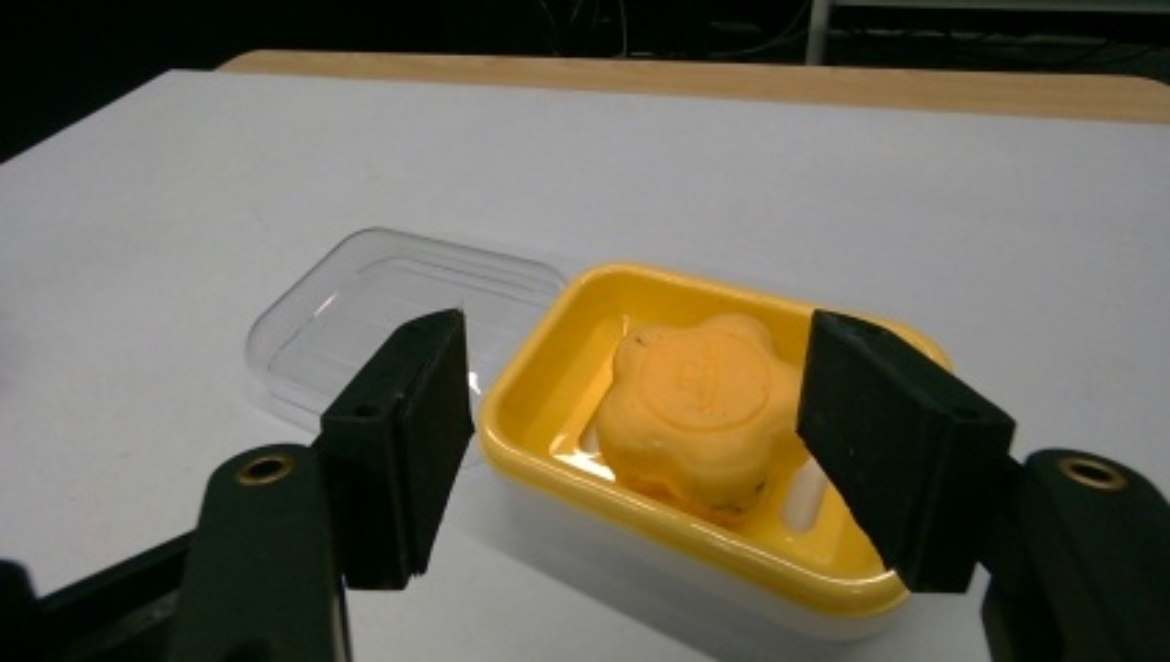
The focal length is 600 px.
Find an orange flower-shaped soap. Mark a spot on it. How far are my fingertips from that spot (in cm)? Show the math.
Where the fingertips would meet: at (631, 365), depth ≈ 11.2 cm
Orange flower-shaped soap: at (696, 401), depth ≈ 16.6 cm
Forward = object depth - fingertip depth = 16.6 - 11.2 = 5.4 cm
Right of the fingertips ≈ 2.2 cm
Down from the fingertips ≈ 1.3 cm
Straight-line distance = √(forward² + right² + down²) = √(5.4² + 2.2² + 1.3²) = 6.0 cm
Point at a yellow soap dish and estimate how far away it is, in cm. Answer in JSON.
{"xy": [553, 351], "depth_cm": 21.1}
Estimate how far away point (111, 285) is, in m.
0.34
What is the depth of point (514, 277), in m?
0.28
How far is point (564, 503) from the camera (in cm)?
17.2
